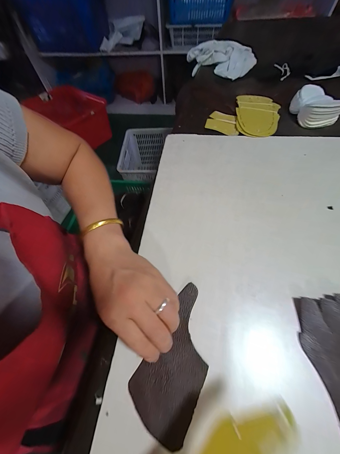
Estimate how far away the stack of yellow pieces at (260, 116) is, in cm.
45.0
